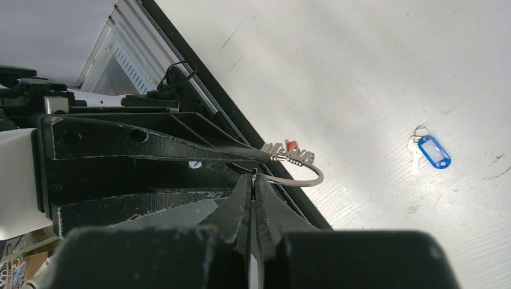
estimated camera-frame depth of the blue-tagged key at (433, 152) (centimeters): 34
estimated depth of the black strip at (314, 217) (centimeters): 44
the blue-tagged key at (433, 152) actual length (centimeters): 5
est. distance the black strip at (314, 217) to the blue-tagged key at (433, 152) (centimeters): 20
